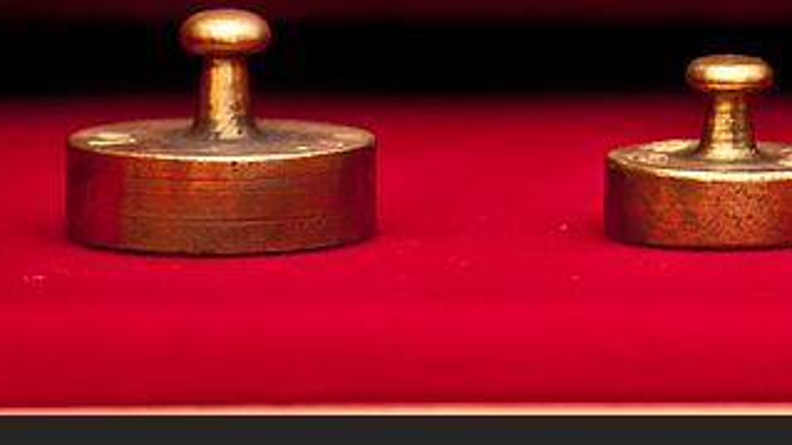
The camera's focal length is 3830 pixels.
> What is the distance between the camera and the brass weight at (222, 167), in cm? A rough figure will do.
27 cm
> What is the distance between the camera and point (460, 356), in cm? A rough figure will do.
26 cm
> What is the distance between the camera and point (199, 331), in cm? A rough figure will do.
26 cm
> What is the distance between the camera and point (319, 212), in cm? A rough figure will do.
27 cm
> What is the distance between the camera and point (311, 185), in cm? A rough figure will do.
27 cm
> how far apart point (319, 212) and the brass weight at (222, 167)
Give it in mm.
8 mm
